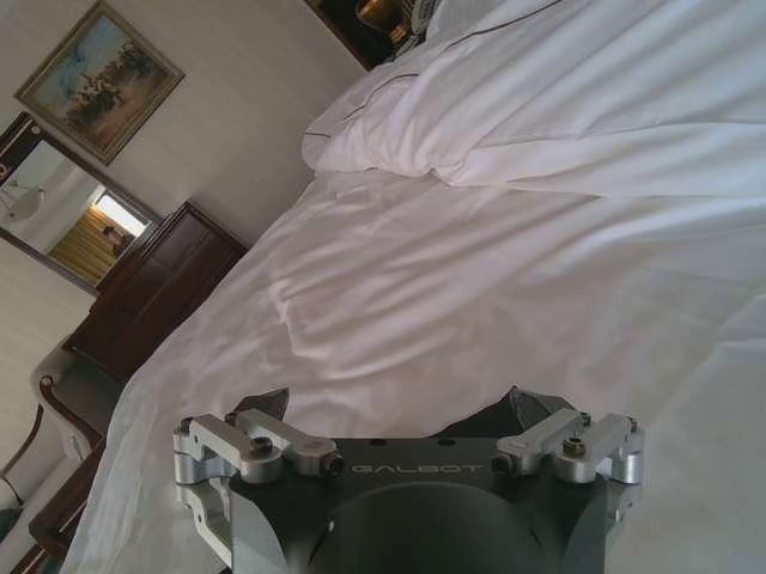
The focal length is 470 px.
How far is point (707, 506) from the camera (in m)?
0.22
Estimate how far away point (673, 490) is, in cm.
23.3
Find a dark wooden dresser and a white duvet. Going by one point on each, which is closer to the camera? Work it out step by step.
Dark wooden dresser: at (169, 274), depth ≈ 293.8 cm
White duvet: at (548, 230), depth ≈ 42.7 cm
Comparison: 42.7 < 293.8
Closer: white duvet
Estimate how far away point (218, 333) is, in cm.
111.0
